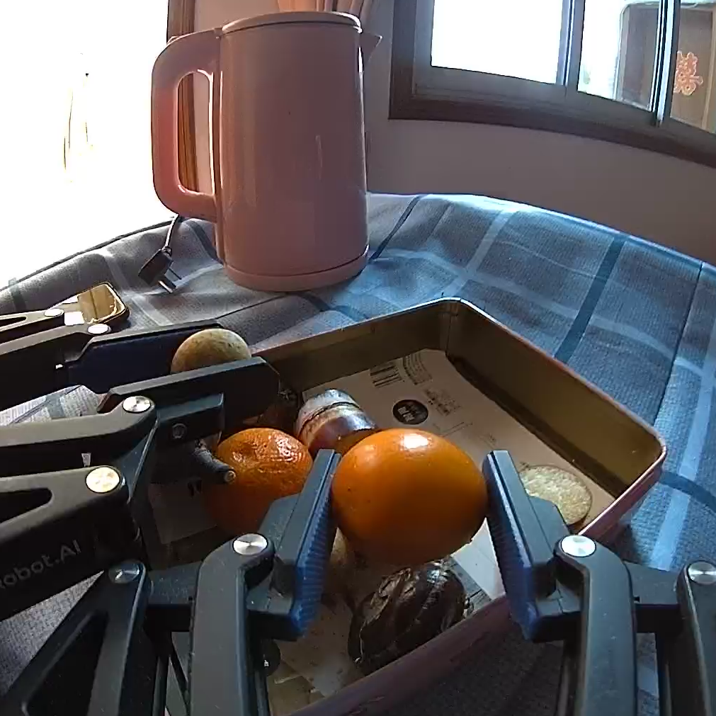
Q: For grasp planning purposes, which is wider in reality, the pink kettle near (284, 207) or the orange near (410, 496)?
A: The pink kettle.
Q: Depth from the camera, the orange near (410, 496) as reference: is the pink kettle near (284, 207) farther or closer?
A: Farther.
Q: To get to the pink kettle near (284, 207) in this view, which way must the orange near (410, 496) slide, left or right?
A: Left.
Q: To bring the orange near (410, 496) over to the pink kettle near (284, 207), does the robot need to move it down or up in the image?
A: Up.
